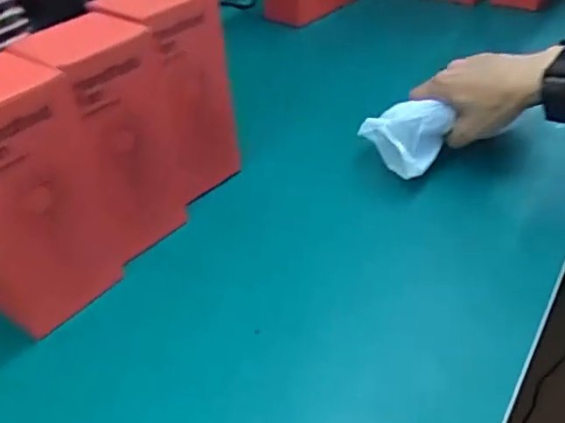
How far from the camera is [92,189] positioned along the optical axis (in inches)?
17.93

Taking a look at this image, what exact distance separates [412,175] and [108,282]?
28.9 centimetres

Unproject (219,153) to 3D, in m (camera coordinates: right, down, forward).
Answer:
(-0.059, -0.054, 0.566)

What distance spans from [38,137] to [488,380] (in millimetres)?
549

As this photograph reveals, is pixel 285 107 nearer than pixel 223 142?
No

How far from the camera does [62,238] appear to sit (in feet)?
1.414

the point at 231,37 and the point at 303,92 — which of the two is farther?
the point at 303,92

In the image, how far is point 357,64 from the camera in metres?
1.058

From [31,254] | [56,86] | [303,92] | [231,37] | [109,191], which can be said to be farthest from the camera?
[303,92]

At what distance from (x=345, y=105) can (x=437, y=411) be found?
651mm

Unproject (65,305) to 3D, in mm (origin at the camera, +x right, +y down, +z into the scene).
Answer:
(-162, 70, 452)

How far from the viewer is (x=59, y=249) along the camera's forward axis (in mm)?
432

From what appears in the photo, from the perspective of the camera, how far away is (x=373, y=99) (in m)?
1.154

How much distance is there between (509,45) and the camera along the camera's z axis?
3.258 feet

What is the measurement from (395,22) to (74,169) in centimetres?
67.3

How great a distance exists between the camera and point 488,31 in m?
0.999

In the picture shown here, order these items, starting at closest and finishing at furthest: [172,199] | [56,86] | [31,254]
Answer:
1. [56,86]
2. [31,254]
3. [172,199]

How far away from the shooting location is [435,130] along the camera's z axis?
57.5 centimetres

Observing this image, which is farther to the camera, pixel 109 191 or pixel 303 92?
pixel 303 92

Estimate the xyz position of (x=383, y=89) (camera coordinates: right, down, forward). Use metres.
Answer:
(0.188, -0.228, 1.129)

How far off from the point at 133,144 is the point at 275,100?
701 mm

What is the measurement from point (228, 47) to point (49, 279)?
0.685m

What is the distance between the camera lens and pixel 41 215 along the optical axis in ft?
1.353
